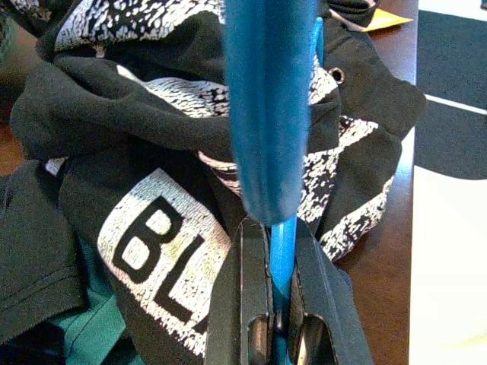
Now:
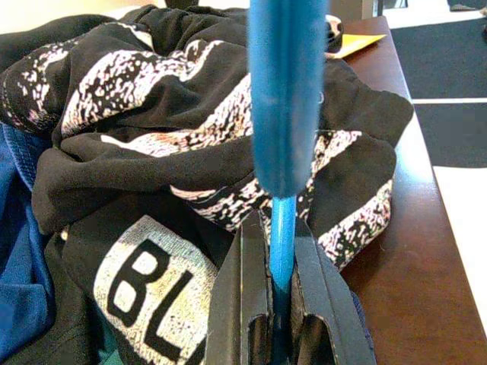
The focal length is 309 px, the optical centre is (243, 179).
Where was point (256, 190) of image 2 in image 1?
hidden
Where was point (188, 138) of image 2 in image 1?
[214, 92]
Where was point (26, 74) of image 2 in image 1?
out of view
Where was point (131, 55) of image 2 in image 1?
out of view
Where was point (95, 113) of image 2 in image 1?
[107, 29]
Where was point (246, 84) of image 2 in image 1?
hidden
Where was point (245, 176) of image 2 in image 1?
hidden
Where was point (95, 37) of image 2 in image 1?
out of view
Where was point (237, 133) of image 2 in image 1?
hidden
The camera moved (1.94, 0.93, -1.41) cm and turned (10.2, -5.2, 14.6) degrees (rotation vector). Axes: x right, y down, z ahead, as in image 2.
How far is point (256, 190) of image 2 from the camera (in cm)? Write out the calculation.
In image 1: hidden, so can't triangulate
Estimated depth ≈ 12.3 cm
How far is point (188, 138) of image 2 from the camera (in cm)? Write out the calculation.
In image 1: (214, 92)
Lens distortion: small
Without the rotation = (214, 92) rotated by (-10.2, 5.2, -14.6) degrees = (229, 155)
Parallax in x = 229 − 188 = 41 px
Pixels from centre = 229 − 243 = -14 px
Depth = (focal length × move right − pixels from centre × move ahead) / parallax = (309 × 1.94 − (-14) × (-1.41)) / 41 = (599.46 − 19.74) / 41 = 579.72 / 41 = 14.1 cm
